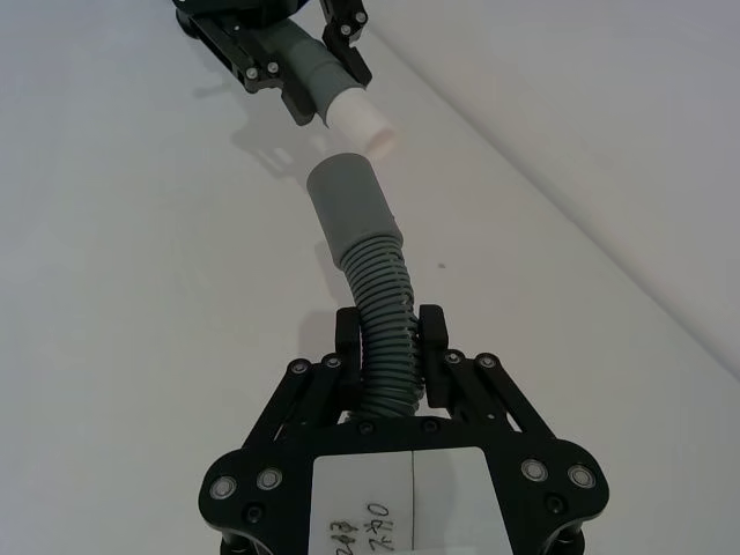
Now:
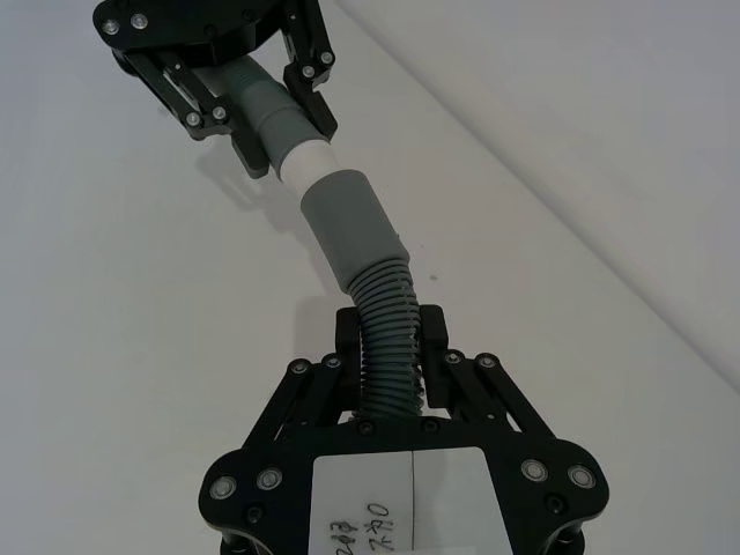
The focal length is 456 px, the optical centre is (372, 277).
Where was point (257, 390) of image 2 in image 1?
[271, 363]
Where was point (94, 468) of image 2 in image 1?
[119, 431]
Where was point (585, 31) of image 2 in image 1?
[584, 30]
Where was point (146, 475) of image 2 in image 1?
[167, 438]
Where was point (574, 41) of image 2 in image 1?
[573, 39]
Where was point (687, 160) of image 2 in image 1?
[682, 151]
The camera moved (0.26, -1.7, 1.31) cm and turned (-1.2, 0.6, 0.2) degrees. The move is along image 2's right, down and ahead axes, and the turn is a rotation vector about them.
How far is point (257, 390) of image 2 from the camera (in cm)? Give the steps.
Same point in image 1: (271, 363)
Lens distortion: small
Without the rotation = (271, 363) rotated by (1.2, -0.6, -0.2) degrees = (267, 354)
Shift in y = 354 - 390 = -36 px
Pixels from centre = 354 - 277 = 77 px
Depth = (focal length · move down - pixels from centre · move ahead) / shift = (456 · (-1.7) - 77 · 1.31) / (-36) = (-775.2 - 100.87) / (-36) = -876.07 / (-36) = 24.3 cm
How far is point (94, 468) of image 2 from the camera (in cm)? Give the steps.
Same point in image 1: (119, 431)
Lens distortion: small
Without the rotation = (119, 431) rotated by (1.2, -0.6, -0.2) degrees = (115, 422)
Shift in y = 422 - 468 = -46 px
Pixels from centre = 422 - 277 = 145 px
Depth = (focal length · move down - pixels from centre · move ahead) / shift = (456 · (-1.7) - 145 · 1.31) / (-46) = (-775.2 - 189.95) / (-46) = -965.15 / (-46) = 21.0 cm
